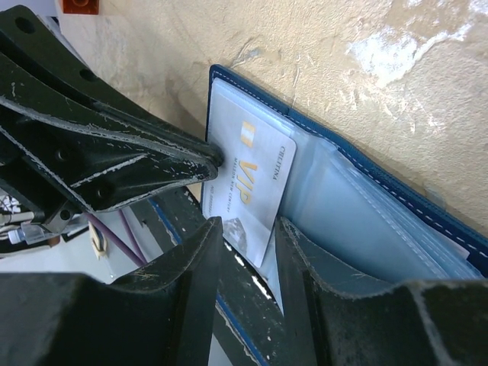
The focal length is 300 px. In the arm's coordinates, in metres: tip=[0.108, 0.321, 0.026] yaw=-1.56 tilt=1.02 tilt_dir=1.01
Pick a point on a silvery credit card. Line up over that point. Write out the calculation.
Silvery credit card: pixel (245, 194)
Going straight down, the gripper lands at: (259, 219)
Gap right in the image ≈ -0.010 m
Gap up in the image ≈ 0.010 m
Image right, in the arm's axes = (cos(yaw), sin(yaw)) = (cos(-1.56), sin(-1.56)) = (0.011, -1.000)
Image up, in the arm's axes = (-sin(yaw), cos(yaw)) = (1.000, 0.011)
Move = gap right × image right + gap up × image up = -0.010 × (0.011, -1.000) + 0.010 × (1.000, 0.011) = (0.010, 0.010) m
New position = tip + move = (0.108, 0.321) + (0.010, 0.010) = (0.118, 0.331) m
Distance to move = √(0.010² + 0.010²) = 0.014 m
Lined up before moving (within 0.02 m)? 0.014 < 0.02, so yes
